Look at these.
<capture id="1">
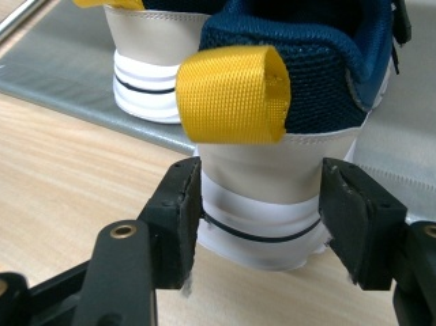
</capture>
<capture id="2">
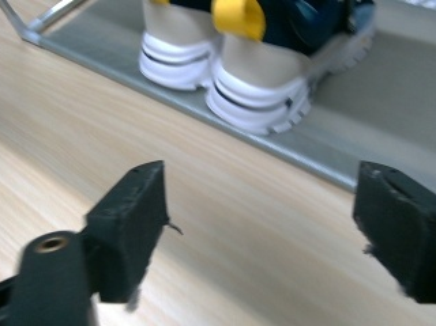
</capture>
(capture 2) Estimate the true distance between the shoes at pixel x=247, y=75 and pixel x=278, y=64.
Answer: 2.4 centimetres.
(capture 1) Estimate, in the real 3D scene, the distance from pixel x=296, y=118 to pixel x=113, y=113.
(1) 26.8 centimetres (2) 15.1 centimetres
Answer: 2
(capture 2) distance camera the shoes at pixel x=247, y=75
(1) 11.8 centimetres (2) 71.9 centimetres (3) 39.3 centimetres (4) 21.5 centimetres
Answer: 4
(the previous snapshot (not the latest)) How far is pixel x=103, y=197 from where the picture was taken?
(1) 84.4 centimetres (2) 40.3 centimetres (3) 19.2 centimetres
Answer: 3
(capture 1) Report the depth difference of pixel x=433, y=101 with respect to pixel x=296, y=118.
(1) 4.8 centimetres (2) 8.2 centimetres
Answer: 2
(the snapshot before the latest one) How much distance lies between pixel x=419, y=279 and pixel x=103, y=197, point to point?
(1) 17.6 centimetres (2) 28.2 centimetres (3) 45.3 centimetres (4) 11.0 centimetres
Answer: 1
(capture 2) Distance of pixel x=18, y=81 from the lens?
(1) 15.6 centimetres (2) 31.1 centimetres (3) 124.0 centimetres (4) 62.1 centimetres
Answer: 2
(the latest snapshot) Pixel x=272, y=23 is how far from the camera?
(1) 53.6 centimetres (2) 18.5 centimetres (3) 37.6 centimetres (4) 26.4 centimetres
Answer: 2
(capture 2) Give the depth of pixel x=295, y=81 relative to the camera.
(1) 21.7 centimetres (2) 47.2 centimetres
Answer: 1
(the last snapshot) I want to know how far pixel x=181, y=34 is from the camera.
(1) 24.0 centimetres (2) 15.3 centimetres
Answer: 1
